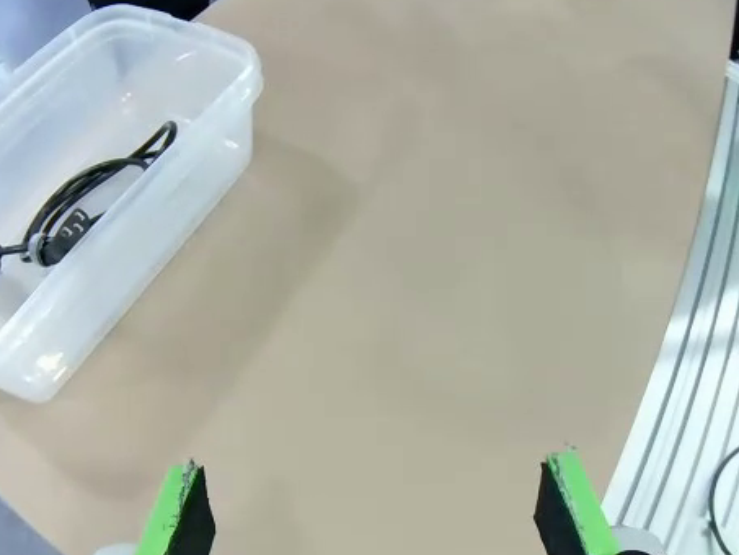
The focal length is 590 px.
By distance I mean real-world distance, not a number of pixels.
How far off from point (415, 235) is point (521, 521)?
0.797 feet

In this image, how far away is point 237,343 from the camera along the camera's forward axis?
1.437 feet

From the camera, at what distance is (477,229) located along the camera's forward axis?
497 mm

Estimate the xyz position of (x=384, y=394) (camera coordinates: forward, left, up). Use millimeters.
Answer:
(423, -11, -84)

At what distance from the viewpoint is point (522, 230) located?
1.636ft

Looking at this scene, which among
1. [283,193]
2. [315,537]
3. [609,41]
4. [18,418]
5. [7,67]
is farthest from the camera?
[7,67]

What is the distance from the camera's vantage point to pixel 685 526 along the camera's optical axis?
0.51 m

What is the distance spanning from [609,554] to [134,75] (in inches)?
22.67

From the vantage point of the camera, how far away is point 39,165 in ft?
1.63

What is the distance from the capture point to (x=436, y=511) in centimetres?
38.1

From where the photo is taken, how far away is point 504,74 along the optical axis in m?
0.60

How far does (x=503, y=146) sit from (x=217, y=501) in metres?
0.40

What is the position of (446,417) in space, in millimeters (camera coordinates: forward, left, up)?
(415, -55, -100)

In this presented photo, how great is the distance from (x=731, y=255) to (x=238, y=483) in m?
0.66

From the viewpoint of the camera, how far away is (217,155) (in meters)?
0.45

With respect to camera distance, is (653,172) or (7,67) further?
(7,67)

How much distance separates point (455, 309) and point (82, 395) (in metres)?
0.30

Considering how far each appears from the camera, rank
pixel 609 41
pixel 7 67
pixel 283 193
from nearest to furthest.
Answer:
pixel 283 193
pixel 609 41
pixel 7 67

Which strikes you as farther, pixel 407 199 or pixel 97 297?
pixel 407 199

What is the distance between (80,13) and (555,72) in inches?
85.95

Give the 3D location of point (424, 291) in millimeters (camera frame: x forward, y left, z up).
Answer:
(466, -44, -11)

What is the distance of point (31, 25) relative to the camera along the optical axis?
6.668ft
